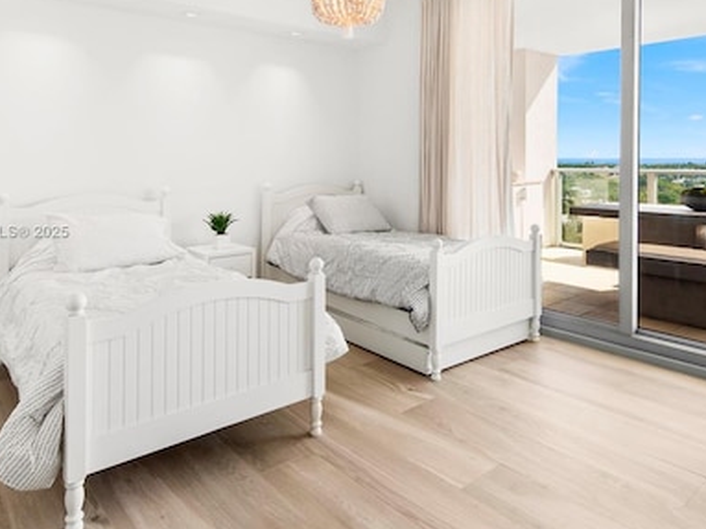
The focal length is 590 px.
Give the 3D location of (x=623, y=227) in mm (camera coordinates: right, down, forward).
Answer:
(1700, -230, 3529)

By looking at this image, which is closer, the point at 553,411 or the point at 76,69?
the point at 553,411

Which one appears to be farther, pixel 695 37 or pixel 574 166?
pixel 574 166

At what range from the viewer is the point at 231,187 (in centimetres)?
459

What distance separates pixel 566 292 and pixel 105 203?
3.13m

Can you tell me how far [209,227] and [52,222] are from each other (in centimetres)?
108

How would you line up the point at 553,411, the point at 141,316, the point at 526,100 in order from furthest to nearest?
the point at 526,100, the point at 553,411, the point at 141,316

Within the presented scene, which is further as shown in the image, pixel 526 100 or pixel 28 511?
pixel 526 100

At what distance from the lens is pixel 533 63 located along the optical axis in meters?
4.06

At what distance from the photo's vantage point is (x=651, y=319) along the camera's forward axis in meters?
3.55

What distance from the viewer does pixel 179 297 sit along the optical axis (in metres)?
2.28

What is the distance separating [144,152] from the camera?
4197 millimetres

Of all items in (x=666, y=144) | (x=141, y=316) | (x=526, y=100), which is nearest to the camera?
(x=141, y=316)

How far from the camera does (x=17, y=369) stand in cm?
256

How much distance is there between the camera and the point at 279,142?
15.7 ft

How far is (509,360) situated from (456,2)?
2.55m

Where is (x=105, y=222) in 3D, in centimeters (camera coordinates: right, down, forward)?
(-140, -25, 360)

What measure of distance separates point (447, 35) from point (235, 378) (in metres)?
2.99

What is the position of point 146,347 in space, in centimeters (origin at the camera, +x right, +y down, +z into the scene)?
(-72, 29, 223)

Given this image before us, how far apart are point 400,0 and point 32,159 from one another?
113 inches

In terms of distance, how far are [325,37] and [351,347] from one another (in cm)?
246

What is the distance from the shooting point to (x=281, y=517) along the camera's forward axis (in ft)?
6.96

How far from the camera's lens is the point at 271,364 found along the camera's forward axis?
101 inches
